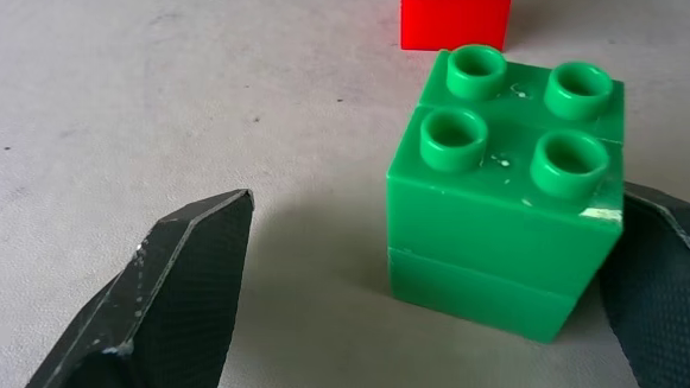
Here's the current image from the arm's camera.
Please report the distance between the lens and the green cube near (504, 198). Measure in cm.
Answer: 6.8 centimeters
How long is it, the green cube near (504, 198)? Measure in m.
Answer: 0.049 meters
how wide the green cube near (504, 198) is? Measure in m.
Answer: 0.034 meters
